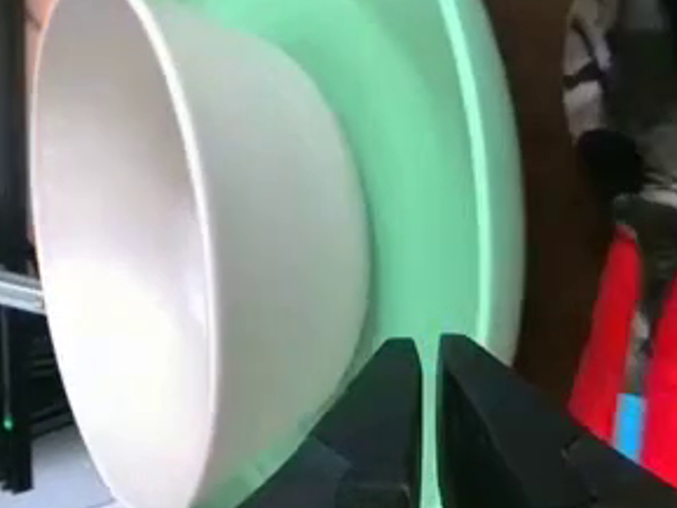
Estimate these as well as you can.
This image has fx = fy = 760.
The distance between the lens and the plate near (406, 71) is 0.213 metres.
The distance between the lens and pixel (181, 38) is 0.193 metres.
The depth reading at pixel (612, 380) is 0.175 metres.
